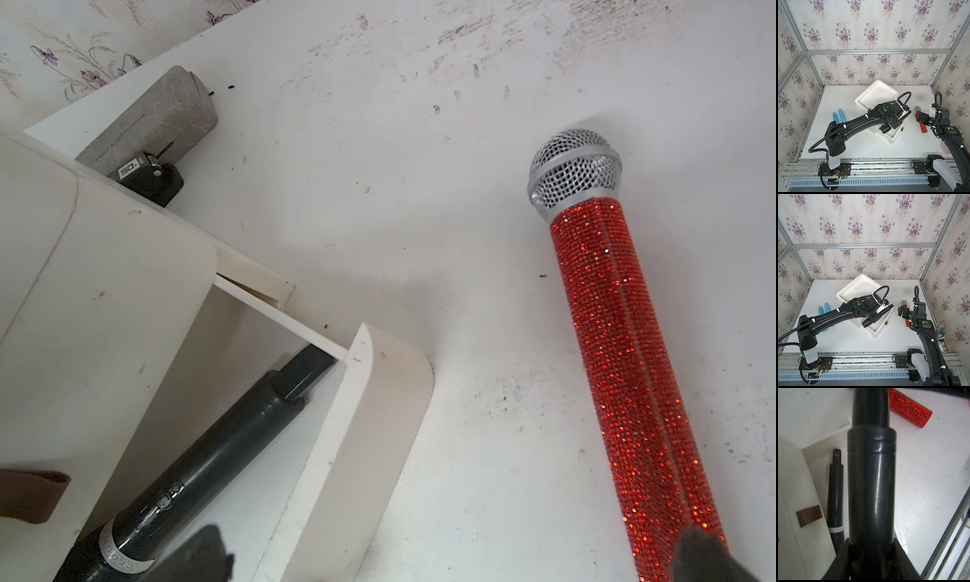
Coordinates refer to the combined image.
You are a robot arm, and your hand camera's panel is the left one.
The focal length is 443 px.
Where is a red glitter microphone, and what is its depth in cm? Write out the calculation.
Pixel: (628, 400)
Opposite edges: (593, 398), (673, 375)
Size in pixels = √((673 − 593)² + (398 − 375)²) = 83 px
Real size ≈ 3.7 cm
Distance = focal length × real size / size in pixels = 443 × 3.7 / 83 = 19.7 cm
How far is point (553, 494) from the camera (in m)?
0.235
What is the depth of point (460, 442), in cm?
25.9
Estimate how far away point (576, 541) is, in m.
0.225
